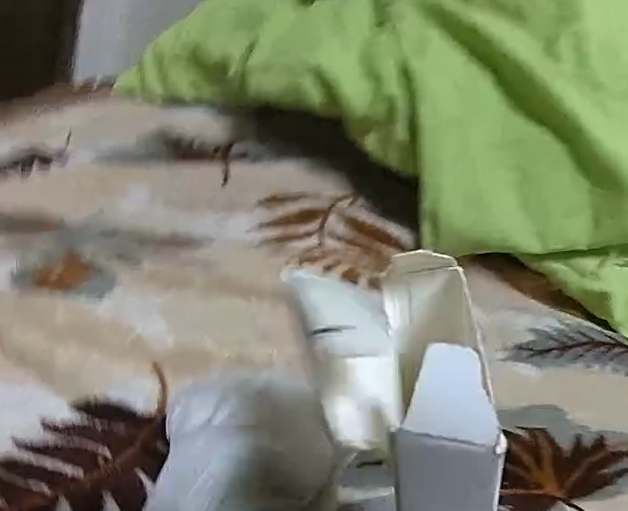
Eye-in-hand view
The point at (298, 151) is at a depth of 0.470 m.
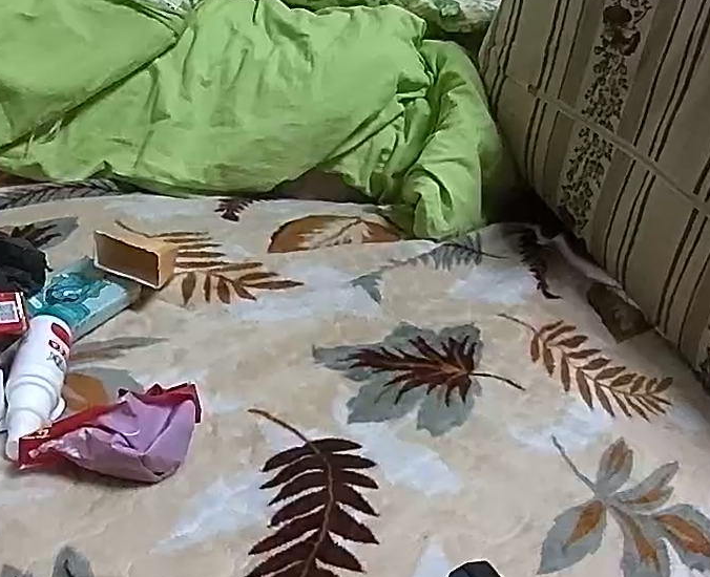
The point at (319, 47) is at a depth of 0.733 m.
